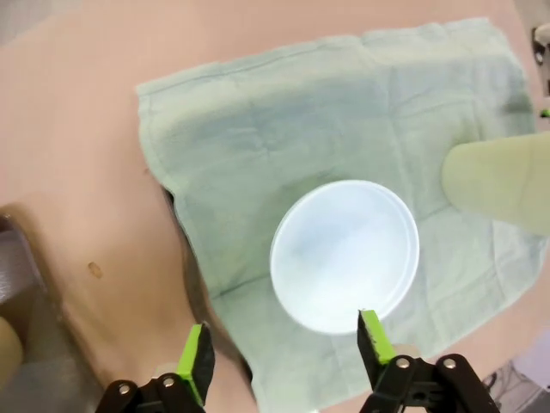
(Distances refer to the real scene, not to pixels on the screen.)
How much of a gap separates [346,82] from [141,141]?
17.6 cm

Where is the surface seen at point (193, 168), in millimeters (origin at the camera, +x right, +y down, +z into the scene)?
(-57, -33, 224)

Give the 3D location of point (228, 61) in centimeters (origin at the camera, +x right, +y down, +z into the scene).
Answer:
(-3.5, -12.2, 23.0)

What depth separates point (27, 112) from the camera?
0.630 feet

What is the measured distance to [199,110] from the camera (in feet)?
0.742

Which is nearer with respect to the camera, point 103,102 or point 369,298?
point 103,102

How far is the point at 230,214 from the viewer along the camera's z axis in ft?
0.785

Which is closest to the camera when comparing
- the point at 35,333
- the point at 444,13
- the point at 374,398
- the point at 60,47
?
the point at 374,398

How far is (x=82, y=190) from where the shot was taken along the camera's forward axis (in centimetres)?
21.6

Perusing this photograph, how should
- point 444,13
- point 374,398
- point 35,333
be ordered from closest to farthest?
point 374,398 → point 35,333 → point 444,13

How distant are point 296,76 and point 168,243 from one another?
0.561 ft

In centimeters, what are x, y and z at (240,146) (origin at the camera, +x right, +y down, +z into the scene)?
(-2.4, -5.1, 23.4)

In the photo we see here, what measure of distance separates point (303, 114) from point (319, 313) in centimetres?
15.9

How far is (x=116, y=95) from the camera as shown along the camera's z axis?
0.695ft

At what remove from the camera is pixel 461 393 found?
0.078 meters

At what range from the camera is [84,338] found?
0.232 m

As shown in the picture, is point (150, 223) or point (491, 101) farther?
point (491, 101)

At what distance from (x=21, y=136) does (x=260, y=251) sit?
0.227m

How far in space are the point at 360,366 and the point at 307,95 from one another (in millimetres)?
271

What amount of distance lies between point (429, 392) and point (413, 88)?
0.881ft

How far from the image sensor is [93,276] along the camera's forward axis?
0.748ft

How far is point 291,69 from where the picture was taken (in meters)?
0.240
